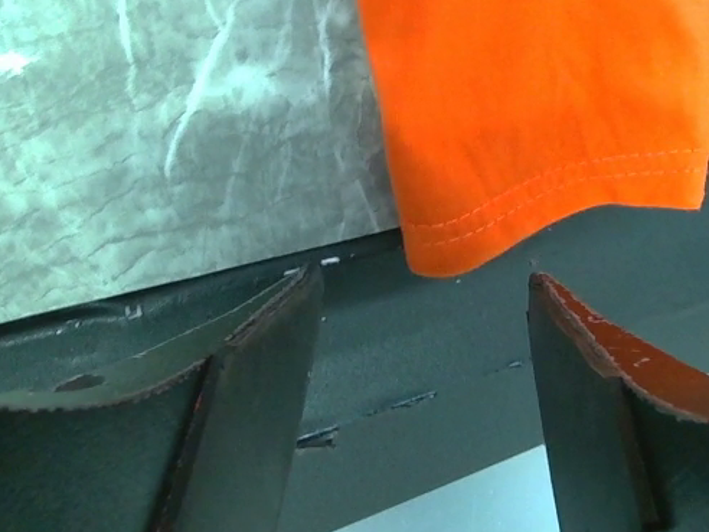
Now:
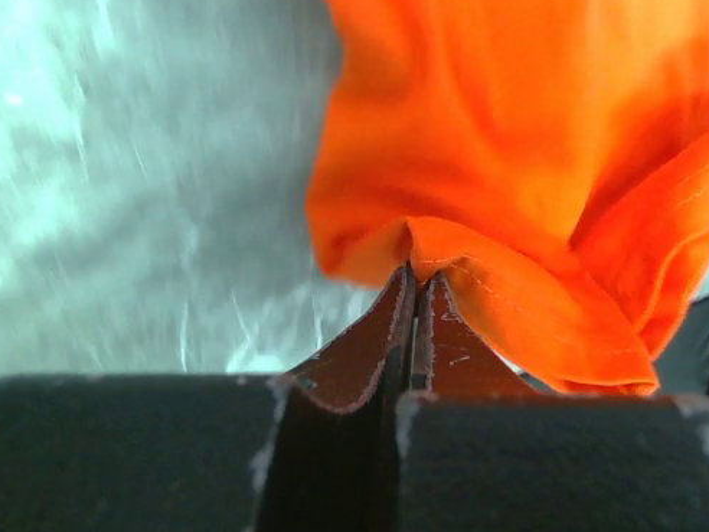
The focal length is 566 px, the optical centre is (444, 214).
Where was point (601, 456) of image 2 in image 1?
on the gripper
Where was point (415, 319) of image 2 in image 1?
on the gripper
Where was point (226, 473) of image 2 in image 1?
on the gripper
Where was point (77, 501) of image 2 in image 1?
on the gripper
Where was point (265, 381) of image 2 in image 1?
on the gripper
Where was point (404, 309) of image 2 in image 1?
on the gripper
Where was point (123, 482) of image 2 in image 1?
on the gripper
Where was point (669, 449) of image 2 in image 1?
on the gripper
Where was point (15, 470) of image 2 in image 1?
on the gripper
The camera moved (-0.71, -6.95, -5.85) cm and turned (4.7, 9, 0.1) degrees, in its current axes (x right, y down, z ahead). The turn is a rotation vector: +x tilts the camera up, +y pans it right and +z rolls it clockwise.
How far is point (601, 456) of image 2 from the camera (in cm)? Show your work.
In image 1: it moves with the camera, so can't triangulate
Depth ≈ 3.1 cm
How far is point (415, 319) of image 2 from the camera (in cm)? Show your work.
In image 1: it moves with the camera, so can't triangulate
Depth ≈ 10.9 cm
